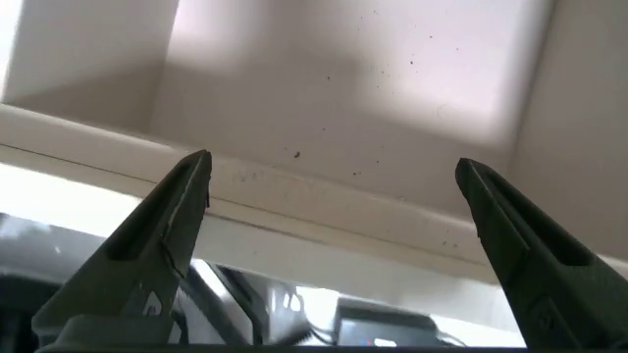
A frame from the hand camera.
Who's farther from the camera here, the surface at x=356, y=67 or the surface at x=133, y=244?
The surface at x=356, y=67
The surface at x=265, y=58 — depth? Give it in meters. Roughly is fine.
0.28 meters
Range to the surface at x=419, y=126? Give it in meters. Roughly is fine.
0.29 meters
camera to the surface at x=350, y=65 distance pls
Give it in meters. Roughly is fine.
0.29 meters
